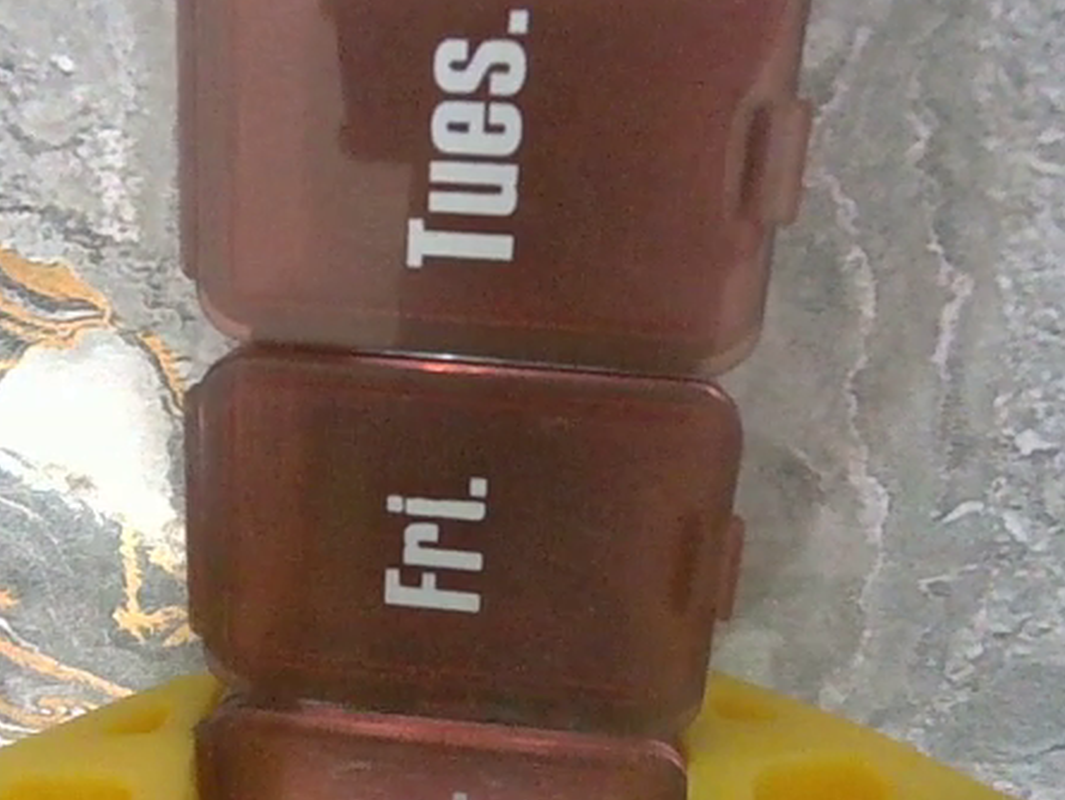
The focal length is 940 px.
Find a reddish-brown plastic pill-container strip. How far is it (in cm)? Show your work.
Position in the image: (475, 140)
Edge pixels: (181, 124), (805, 141)
Apparent span = sqrt((805 - 181)^2 + (141 - 124)^2) = 624 px
Real span ≈ 4.1 cm
Depth = focal length * real span / apparent span = 940 * 4.1 / 624 = 6.2 cm
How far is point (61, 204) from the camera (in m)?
0.088
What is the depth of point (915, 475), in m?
0.086
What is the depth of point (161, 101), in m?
0.084
